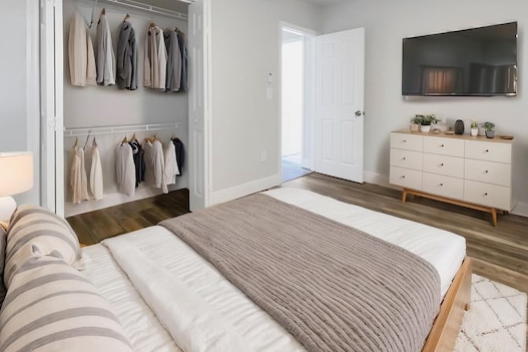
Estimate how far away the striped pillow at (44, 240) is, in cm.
102.8
